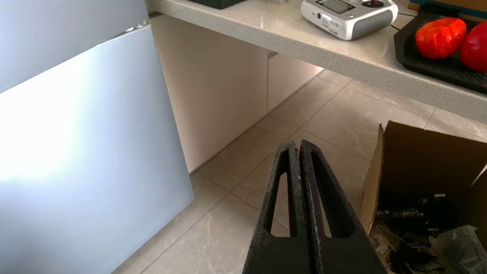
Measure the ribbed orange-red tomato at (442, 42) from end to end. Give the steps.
Physical size: about 6.8 cm
Edges: (437, 20), (446, 56)
Apparent size = sqrt((446 - 437)^2 + (56 - 20)^2) = 37 px
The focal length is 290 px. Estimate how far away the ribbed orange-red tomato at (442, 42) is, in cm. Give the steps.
Distance from the camera = focal length * physical size / apparent size = 290 * 6.8 / 37 = 53.3 cm
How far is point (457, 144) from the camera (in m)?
1.08
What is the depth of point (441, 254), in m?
0.96
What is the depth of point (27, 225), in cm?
76.0
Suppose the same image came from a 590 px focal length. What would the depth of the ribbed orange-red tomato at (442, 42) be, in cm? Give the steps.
Distance from the camera = focal length * physical size / apparent size = 590 * 6.8 / 37 = 108.4 cm
